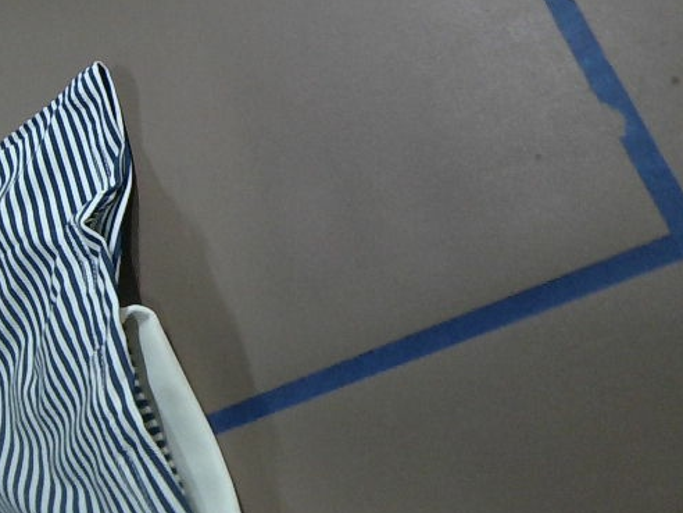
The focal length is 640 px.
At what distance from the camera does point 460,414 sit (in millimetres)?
248

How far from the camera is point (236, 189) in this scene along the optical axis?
11.98 inches

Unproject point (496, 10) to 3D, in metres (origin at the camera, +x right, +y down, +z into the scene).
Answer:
(0.066, -0.105, 0.273)

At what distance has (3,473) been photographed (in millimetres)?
305

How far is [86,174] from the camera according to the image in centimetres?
32.7

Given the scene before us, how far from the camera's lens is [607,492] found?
0.742ft

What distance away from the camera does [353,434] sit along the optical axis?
0.262 meters

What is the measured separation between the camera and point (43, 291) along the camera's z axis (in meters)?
0.325

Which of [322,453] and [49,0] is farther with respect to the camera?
[49,0]

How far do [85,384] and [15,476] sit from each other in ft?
0.208

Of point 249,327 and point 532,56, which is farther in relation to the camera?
point 249,327

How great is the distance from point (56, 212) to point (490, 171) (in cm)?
21.7

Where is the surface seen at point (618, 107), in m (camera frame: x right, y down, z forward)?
(0.105, -0.057, 0.248)

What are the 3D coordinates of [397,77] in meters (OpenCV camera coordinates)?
(0.025, -0.080, 0.284)

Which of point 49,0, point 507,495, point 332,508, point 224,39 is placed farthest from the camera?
point 49,0

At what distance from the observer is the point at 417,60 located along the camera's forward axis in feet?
0.926

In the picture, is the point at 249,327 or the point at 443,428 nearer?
the point at 443,428

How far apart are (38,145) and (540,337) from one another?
27.8 cm

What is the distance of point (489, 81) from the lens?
0.881 feet

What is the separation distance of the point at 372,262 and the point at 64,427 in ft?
0.529

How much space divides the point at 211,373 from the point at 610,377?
0.539 feet

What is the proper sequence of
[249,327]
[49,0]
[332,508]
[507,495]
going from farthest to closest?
[49,0] → [249,327] → [332,508] → [507,495]

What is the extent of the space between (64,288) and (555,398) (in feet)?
0.738
